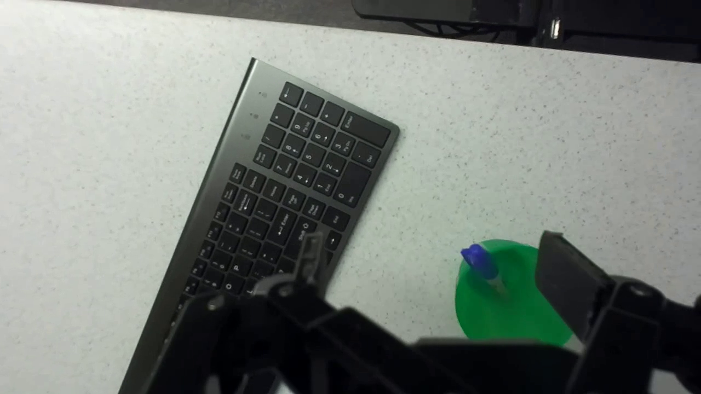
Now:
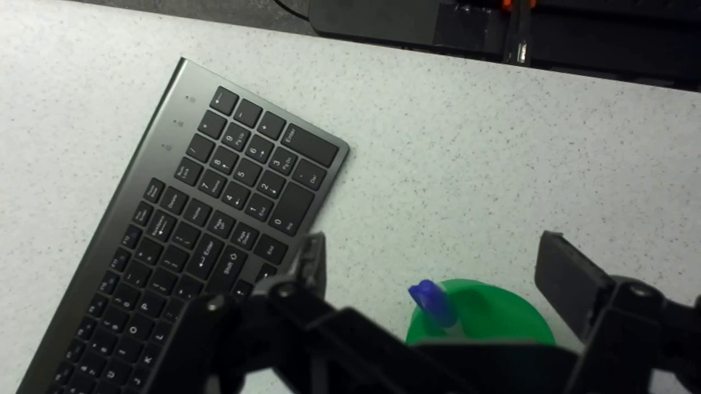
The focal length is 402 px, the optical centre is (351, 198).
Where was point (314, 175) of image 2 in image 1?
[370, 155]
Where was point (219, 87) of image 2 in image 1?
[286, 83]
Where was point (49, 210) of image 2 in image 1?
[149, 191]
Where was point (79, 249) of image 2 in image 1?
[177, 223]
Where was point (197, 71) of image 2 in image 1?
[266, 69]
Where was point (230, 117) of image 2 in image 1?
[297, 108]
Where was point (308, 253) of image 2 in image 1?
on the gripper
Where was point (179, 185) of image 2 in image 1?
[258, 168]
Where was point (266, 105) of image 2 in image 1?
[327, 96]
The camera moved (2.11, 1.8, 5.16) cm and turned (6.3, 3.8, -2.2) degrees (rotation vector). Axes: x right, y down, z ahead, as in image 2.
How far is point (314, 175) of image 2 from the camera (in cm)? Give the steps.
In image 1: (370, 155)
Lens distortion: small
With the camera's turn undone = (370, 155) rotated by (-6.3, -3.8, 2.2) degrees = (344, 200)
Disparity in x = 344 − 314 = 30 px
Pixels from centre = 344 − 351 = -7 px
Depth = (focal length × move right − pixels from centre × move ahead) / disparity = (402 × 2.11 − (-7) × 5.16) / 30 = (848.22 − (-36.12)) / 30 = 884.34 / 30 = 29.5 cm
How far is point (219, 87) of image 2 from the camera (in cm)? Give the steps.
In image 1: (286, 83)
Lens distortion: small
With the camera's turn undone = (286, 83) rotated by (-6.3, -3.8, 2.2) degrees = (264, 126)
Disparity in x = 264 − 219 = 45 px
Pixels from centre = 264 − 351 = -87 px
Depth = (focal length × move right − pixels from centre × move ahead) / disparity = (402 × 2.11 − (-87) × 5.16) / 45 = (848.22 − (-448.92)) / 45 = 1297.14 / 45 = 28.8 cm
